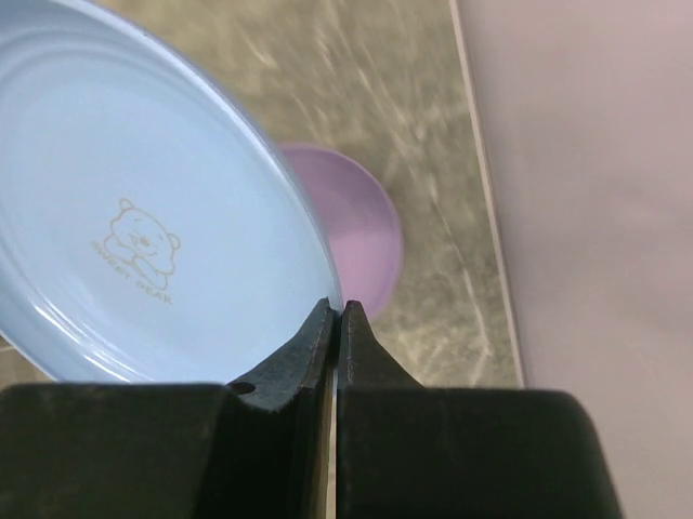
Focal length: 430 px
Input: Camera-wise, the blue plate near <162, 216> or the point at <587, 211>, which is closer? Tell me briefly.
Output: The blue plate near <162, 216>, it seems.
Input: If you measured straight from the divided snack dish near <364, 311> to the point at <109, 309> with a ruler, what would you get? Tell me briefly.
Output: I'd need a view that shows the divided snack dish, and this one doesn't.
